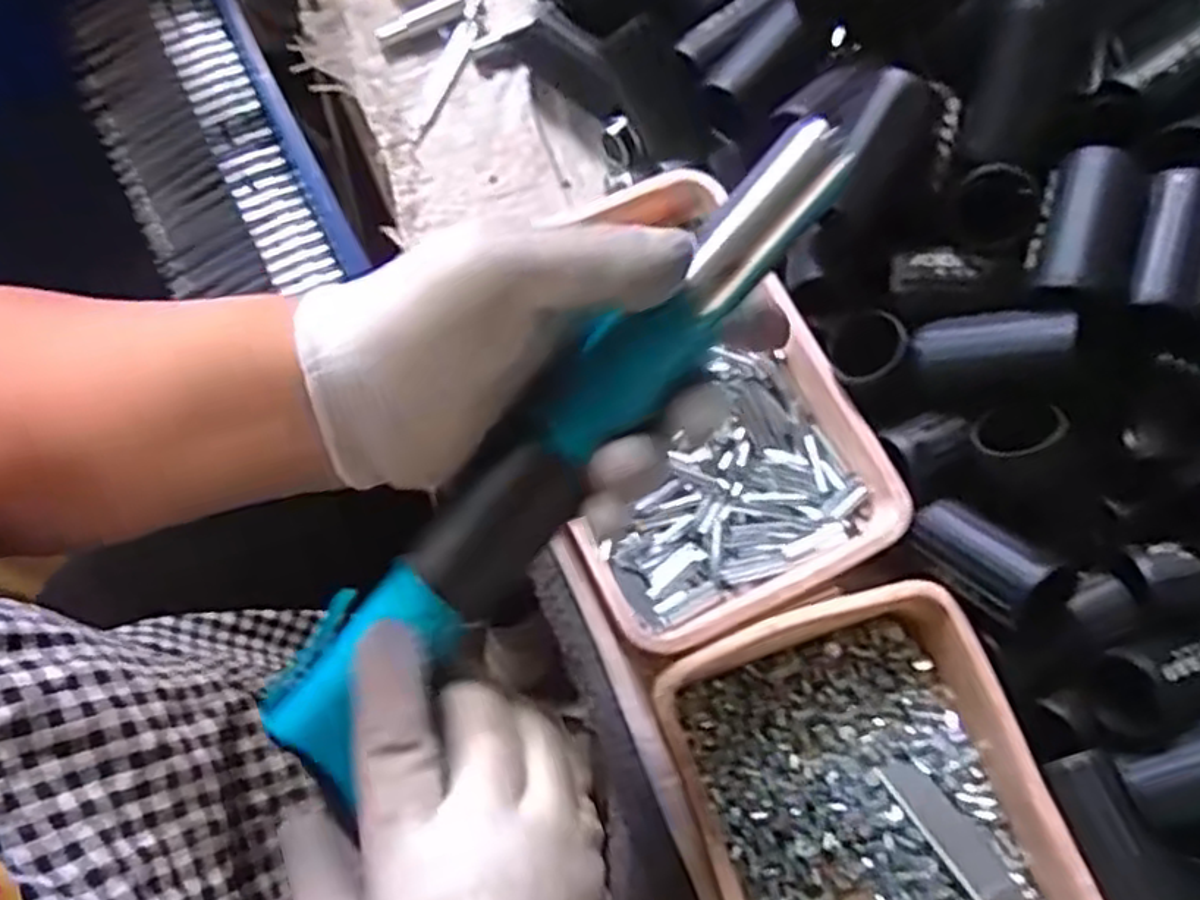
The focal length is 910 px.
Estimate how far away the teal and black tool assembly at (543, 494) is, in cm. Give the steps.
Endpoints: (813, 116), (304, 759)
Real size ≈ 25.3 cm
Apparent size = √((813 − 304)² + (759 − 116)²) = 820 px
Depth = focal length × real size / apparent size = 910 × 25.3 / 820 = 28.1 cm
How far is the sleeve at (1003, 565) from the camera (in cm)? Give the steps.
Endpoints: (915, 515), (1061, 604)
Real size ≈ 7.2 cm
Apparent size = √((1061 − 915)² + (604 − 515)²) = 171 px
Depth = focal length × real size / apparent size = 910 × 7.2 / 171 = 38.3 cm
